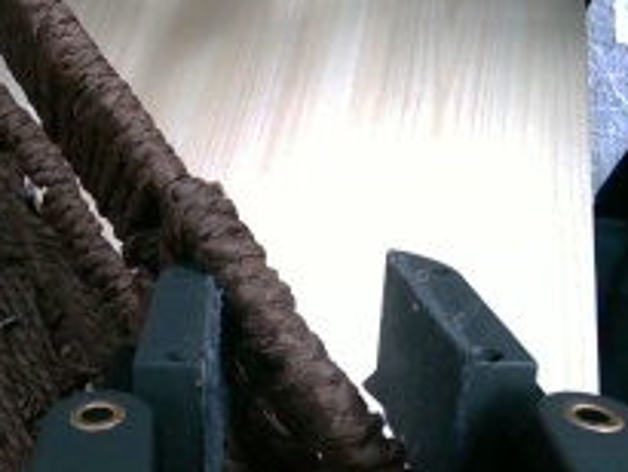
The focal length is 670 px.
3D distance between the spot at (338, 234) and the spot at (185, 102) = 78 millimetres
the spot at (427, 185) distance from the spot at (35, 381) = 160 millimetres
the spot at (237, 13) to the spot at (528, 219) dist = 146 millimetres
